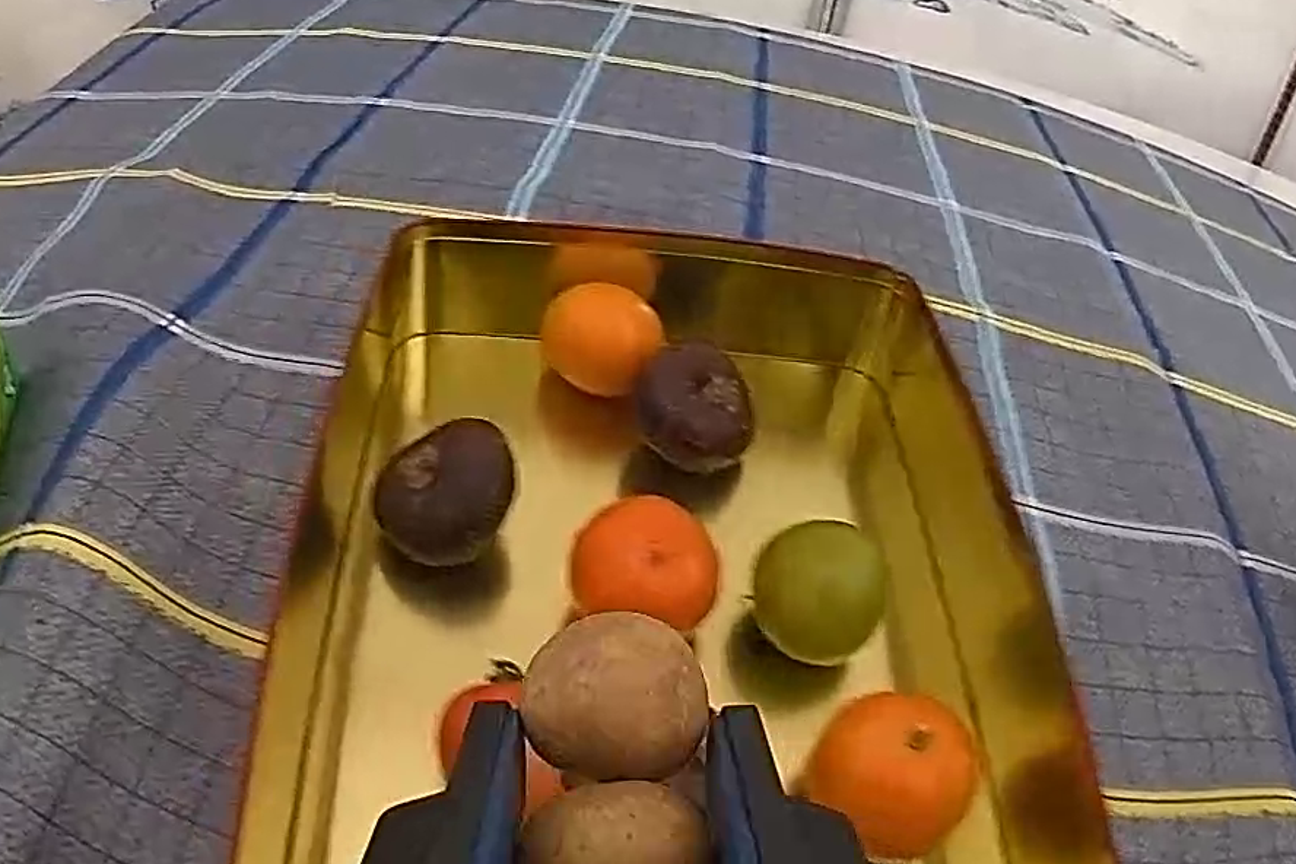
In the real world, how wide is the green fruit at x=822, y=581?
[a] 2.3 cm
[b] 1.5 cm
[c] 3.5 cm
c

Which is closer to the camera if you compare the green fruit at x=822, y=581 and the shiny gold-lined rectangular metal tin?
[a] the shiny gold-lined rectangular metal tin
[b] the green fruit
b

